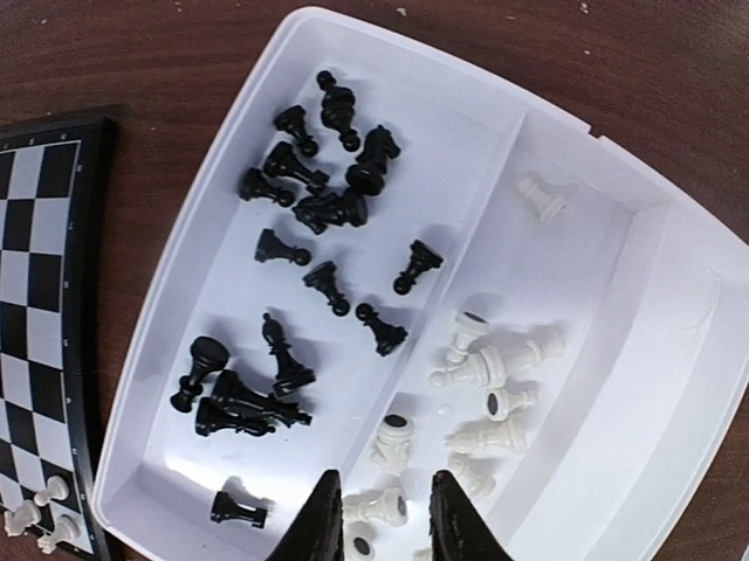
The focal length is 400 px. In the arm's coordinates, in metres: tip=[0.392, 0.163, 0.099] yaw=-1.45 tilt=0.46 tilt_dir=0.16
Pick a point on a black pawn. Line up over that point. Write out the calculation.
Black pawn: pixel (208, 355)
Going straight down, the gripper lands at: (390, 404)
Offset right in the picture ≈ -0.082 m
Offset up in the picture ≈ 0.023 m
Picture right, in the arm's axes = (cos(yaw), sin(yaw)) = (cos(-1.45), sin(-1.45)) = (0.121, -0.993)
Picture up, in the arm's axes = (-sin(yaw), cos(yaw)) = (0.993, 0.121)
Move = offset right * picture right + offset up * picture up = -0.082 * (0.121, -0.993) + 0.023 * (0.993, 0.121) = (0.013, 0.084) m
New position = tip + move = (0.392, 0.163) + (0.013, 0.084) = (0.405, 0.247) m
Distance to move = sqrt(0.013^2 + 0.084^2) = 0.085 m
Lined up before moving (within 0.02 m)? 0.085 >= 0.02, so no
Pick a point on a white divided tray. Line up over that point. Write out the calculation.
White divided tray: pixel (640, 277)
Going straight down, the gripper lands at: (390, 404)
Offset right in the picture ≈ 0.115 m
Offset up in the picture ≈ 0.053 m
Picture right, in the arm's axes = (cos(yaw), sin(yaw)) = (cos(-1.45), sin(-1.45)) = (0.121, -0.993)
Picture up, in the arm's axes = (-sin(yaw), cos(yaw)) = (0.993, 0.121)
Move = offset right * picture right + offset up * picture up = 0.115 * (0.121, -0.993) + 0.053 * (0.993, 0.121) = (0.067, -0.108) m
New position = tip + move = (0.392, 0.163) + (0.067, -0.108) = (0.459, 0.055) m
Distance to move = sqrt(0.067^2 + (-0.108)^2) = 0.127 m
Lined up before moving (within 0.02 m)? 0.127 >= 0.02, so no
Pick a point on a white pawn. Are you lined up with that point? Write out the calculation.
White pawn: pixel (389, 508)
Going straight down, the gripper lands at: (390, 404)
Offset right in the picture ≈ -0.002 m
Offset up in the picture ≈ -0.057 m
Picture right, in the arm's axes = (cos(yaw), sin(yaw)) = (cos(-1.45), sin(-1.45)) = (0.121, -0.993)
Picture up, in the arm's axes = (-sin(yaw), cos(yaw)) = (0.993, 0.121)
Move = offset right * picture right + offset up * picture up = -0.002 * (0.121, -0.993) + (-0.057) * (0.993, 0.121) = (-0.057, -0.005) m
New position = tip + move = (0.392, 0.163) + (-0.057, -0.005) = (0.335, 0.158) m
Distance to move = sqrt((-0.057)^2 + (-0.005)^2) = 0.057 m
Lined up (within 0.02 m)? 0.057 >= 0.02, so no
